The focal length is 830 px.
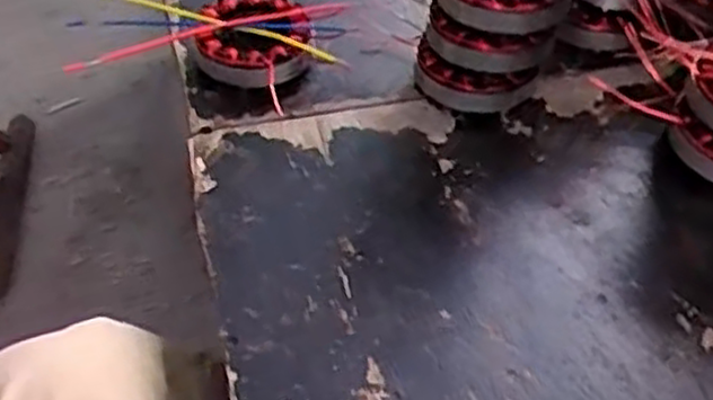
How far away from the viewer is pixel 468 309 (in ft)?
1.593

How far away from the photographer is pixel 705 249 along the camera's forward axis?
1.726 feet

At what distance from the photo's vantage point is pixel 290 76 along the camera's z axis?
0.609 meters

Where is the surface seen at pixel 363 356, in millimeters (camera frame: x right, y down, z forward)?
(4, 86, 458)

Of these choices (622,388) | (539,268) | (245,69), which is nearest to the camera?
(622,388)

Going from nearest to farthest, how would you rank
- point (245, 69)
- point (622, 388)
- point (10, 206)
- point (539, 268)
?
point (622, 388)
point (539, 268)
point (245, 69)
point (10, 206)

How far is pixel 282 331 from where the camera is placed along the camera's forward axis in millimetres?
467

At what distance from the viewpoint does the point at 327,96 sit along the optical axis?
60.2cm

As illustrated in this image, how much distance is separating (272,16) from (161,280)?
2.287 feet

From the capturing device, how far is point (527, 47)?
1.804 ft

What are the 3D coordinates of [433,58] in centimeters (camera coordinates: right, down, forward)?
(5.4, -9.9, 58.2)

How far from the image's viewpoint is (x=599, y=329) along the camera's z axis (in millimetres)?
480

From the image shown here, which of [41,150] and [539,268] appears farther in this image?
[41,150]

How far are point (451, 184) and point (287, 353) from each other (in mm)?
165

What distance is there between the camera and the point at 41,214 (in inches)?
52.56

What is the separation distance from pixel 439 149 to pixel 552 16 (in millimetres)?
113

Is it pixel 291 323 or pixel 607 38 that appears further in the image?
pixel 607 38

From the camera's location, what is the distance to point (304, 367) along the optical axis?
44.9 cm

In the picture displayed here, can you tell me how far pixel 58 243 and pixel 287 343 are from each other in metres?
0.929

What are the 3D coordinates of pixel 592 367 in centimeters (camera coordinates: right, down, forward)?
(13.0, 9.2, 46.3)

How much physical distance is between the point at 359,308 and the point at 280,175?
11.6 centimetres

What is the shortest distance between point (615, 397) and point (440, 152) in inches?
7.78

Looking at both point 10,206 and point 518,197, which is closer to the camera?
point 518,197
